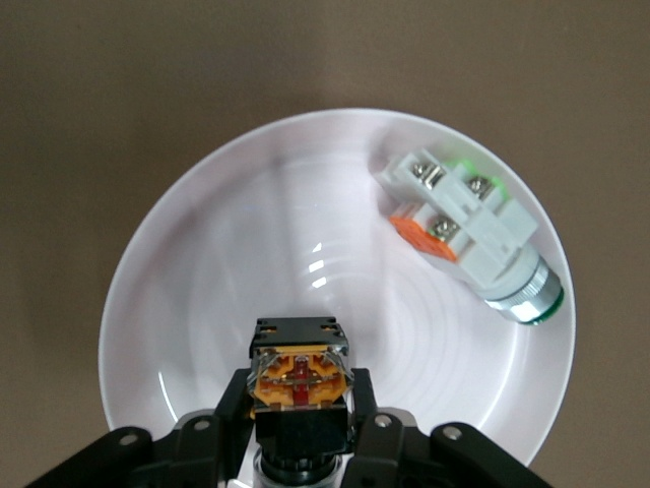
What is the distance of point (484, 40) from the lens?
0.521ft

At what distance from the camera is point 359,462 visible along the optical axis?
91mm

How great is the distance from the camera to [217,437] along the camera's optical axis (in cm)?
11.0

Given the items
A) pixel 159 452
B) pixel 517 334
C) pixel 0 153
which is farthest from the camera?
pixel 517 334

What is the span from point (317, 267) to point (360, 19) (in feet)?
0.319

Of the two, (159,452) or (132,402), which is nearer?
(159,452)

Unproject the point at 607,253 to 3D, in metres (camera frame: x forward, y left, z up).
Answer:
(0.184, -0.132, -0.004)

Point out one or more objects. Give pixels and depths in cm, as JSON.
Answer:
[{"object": "plate", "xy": [203, 254], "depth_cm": 14.8}, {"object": "orange switch", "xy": [301, 370], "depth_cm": 13.9}]

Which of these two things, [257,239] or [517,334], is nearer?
[257,239]

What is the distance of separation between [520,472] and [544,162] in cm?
13.0

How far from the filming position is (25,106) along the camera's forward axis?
0.135 m

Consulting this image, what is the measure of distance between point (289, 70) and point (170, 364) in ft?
0.399

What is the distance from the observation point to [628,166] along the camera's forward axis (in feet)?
0.586

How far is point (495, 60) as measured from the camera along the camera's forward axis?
0.527 feet

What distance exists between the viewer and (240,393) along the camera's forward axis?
13.7 centimetres

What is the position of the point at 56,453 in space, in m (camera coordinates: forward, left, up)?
(0.154, 0.107, -0.082)

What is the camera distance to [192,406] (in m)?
0.156

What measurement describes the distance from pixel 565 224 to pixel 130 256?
0.182 m
